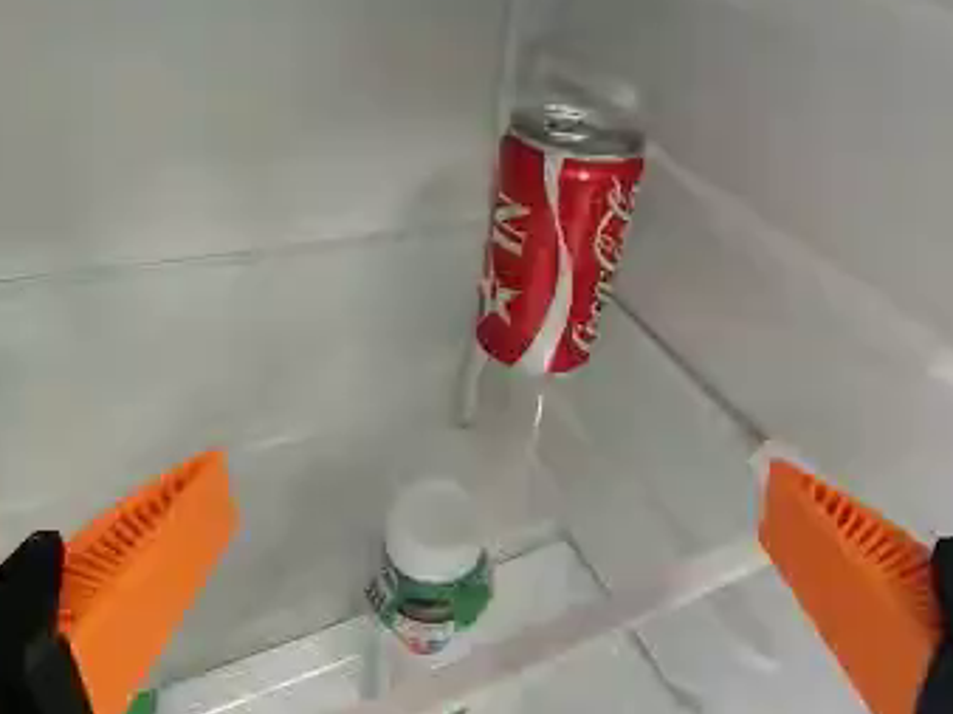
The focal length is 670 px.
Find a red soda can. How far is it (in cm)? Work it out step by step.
Pixel: (556, 244)
Opposite edges: (493, 223), (618, 256)
Apparent size = √((618 − 493)² + (256 − 223)²) = 129 px
Real size ≈ 5.1 cm
Distance from the camera = focal length × real size ÷ apparent size = 670 × 5.1 ÷ 129 = 26.5 cm
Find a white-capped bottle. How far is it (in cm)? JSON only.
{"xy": [432, 568], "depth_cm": 25.6}
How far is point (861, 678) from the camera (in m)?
0.135
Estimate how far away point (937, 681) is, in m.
0.111
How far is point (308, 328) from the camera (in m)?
0.395
